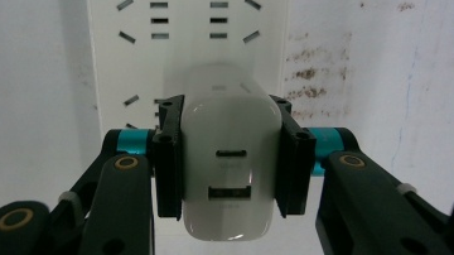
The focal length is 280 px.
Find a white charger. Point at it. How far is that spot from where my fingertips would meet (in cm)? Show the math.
Where the fingertips would meet: at (215, 119), depth ~ 11.2 cm
White charger: at (230, 115), depth ~ 8.0 cm
Forward = object depth - fingertip depth = 8.0 - 11.2 = -3.2 cm
Right of the fingertips ~ 0.2 cm
Down from the fingertips ~ -0.3 cm
Distance = sqrt(forward**2 + right**2 + down**2) = sqrt((-3.2)**2 + 0.2**2 + (-0.3)**2) = 3.2 cm
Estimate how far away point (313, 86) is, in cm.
15.5
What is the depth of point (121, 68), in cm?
12.3
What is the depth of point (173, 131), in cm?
8.1
